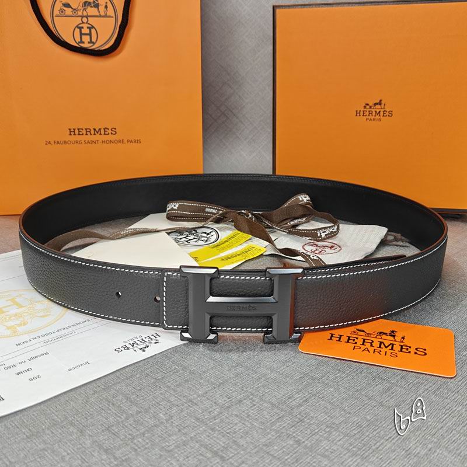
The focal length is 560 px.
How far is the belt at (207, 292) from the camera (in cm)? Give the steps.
Edges: (21, 257), (444, 257)
True size ≈ 34.8 cm
Size in the image = 444 - 21 = 423 px
Distance from the camera = focal length * true size / size in the image = 560 * 34.8 / 423 = 46.1 cm
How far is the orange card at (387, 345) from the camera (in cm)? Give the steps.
Edges: (302, 336), (455, 359)
True size ≈ 9.4 cm
Size in the image = sqrt((455 - 302)^2 + (359 - 336)^2) = 155 px
Distance from the camera = focal length * true size / size in the image = 560 * 9.4 / 155 = 34.0 cm
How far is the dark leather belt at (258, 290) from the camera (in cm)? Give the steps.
Edges: (21, 258), (443, 258)
True size ≈ 34.7 cm
Size in the image = 443 - 21 = 422 px
Distance from the camera = focal length * true size / size in the image = 560 * 34.7 / 422 = 46.0 cm
